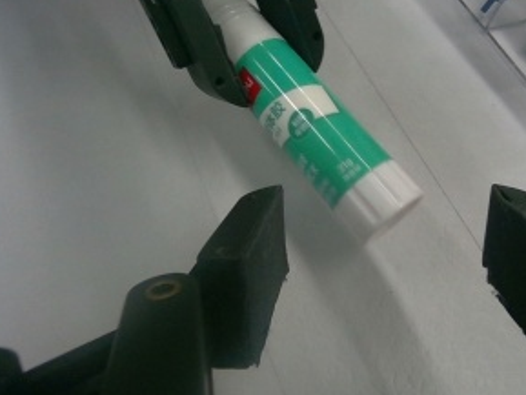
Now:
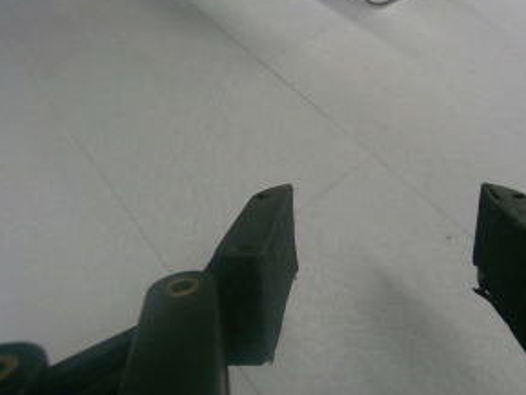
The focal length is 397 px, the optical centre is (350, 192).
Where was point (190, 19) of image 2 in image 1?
[365, 99]
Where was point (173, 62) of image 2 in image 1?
hidden
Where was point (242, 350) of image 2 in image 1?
on the gripper
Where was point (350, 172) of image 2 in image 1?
out of view
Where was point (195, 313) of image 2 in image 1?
on the gripper
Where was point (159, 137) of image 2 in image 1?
[320, 272]
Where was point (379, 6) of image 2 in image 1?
out of view
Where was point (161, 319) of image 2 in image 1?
on the gripper
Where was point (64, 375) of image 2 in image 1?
on the gripper
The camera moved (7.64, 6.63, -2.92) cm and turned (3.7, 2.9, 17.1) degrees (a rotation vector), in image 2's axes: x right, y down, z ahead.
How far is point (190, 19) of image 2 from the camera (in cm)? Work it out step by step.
Same point in image 1: (365, 99)
Lens distortion: small
Corrected for the turn = (365, 99) rotated by (-3.7, -2.9, -17.1) degrees = (321, 128)
Parallax in x = 321 - 190 = 131 px
Pixels from centre = 321 - 350 = -29 px
Depth = (focal length * move right - pixels from centre * move ahead) / parallax = (397 * 7.64 - (-29) * (-2.92)) / 131 = (3033.08 - 84.68) / 131 = 2948.4 / 131 = 22.5 cm
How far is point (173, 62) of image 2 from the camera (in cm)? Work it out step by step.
Same point in image 1: hidden, so can't triangulate
Estimated depth: about 20.1 cm
